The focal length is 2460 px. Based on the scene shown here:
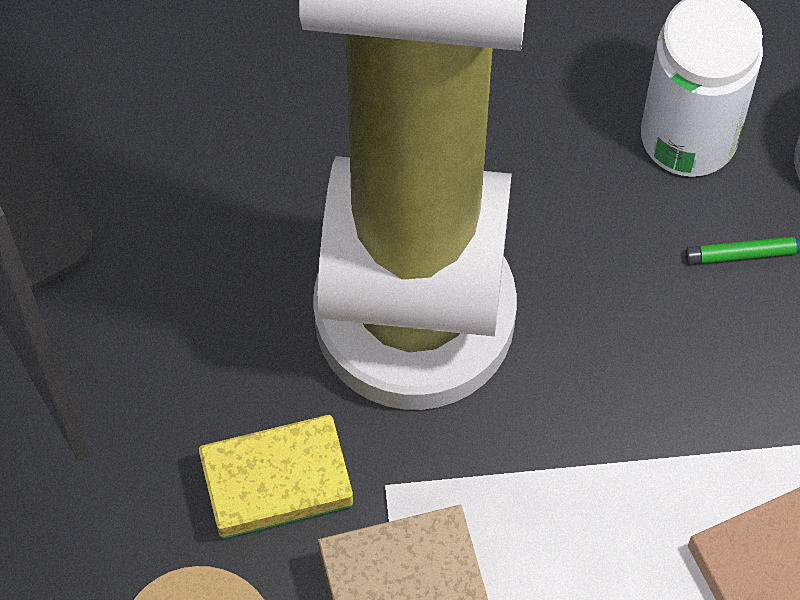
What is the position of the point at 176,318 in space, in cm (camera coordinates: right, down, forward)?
(-14.4, 1.2, 158.7)

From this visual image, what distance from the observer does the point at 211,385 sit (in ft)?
5.147

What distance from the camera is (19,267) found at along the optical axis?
118.0 cm

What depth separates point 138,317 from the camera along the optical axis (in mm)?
1587

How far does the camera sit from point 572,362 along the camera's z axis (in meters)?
1.574

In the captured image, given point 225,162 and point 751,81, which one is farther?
point 225,162

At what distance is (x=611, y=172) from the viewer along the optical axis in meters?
1.627

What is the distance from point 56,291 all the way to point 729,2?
46.7 cm

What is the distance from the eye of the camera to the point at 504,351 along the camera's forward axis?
1.558m

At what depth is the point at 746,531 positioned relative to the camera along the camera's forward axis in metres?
1.504

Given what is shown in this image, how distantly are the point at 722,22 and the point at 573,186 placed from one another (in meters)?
0.169

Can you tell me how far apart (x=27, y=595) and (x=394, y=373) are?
264mm

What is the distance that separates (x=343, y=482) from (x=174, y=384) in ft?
0.442

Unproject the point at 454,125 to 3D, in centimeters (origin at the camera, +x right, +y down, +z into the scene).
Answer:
(2.8, -9.1, 128.6)

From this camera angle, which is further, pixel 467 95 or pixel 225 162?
pixel 225 162

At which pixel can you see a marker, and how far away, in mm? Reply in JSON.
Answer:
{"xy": [742, 250], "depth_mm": 1593}

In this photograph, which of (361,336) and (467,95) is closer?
(467,95)

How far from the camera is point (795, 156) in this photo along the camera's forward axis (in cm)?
161.9
